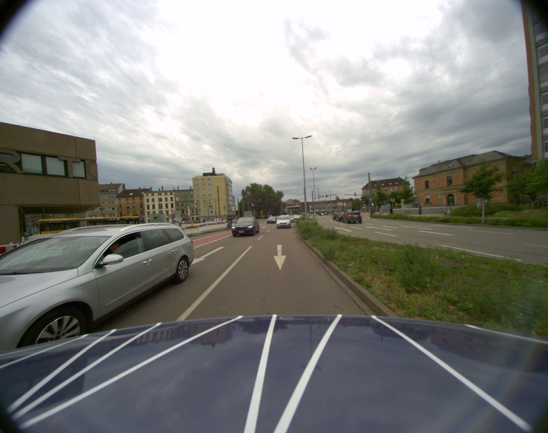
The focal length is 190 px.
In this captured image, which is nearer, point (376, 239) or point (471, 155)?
point (376, 239)

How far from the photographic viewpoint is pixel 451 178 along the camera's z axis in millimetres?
51155

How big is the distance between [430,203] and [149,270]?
71.7 meters

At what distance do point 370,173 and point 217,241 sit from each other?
145 ft

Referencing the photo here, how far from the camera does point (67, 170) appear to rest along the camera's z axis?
12.8 meters

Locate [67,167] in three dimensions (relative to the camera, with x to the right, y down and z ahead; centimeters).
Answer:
(-1377, -335, 1275)

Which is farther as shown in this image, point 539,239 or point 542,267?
point 539,239

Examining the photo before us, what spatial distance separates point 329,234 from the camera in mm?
11021

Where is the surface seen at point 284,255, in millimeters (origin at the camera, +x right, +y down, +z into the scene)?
(407, 1668, 8656)

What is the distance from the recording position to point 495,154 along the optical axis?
44.4 m

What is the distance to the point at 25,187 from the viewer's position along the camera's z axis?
37.3ft

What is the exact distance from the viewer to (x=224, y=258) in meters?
8.09

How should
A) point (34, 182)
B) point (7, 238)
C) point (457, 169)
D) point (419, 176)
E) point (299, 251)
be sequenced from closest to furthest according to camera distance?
point (299, 251) < point (7, 238) < point (34, 182) < point (457, 169) < point (419, 176)

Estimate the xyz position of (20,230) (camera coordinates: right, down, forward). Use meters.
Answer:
(-14.71, 0.71, 11.12)

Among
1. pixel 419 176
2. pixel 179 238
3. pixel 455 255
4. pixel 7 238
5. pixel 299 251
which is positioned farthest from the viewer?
pixel 419 176

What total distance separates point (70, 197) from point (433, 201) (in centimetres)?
7380

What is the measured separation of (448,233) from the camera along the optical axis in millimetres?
13263

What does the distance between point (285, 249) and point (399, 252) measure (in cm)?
518

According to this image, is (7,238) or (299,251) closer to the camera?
(299,251)

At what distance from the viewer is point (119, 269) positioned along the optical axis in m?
2.82

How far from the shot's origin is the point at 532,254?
6741 millimetres

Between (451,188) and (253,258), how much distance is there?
64.9m

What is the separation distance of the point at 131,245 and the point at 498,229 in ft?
71.1
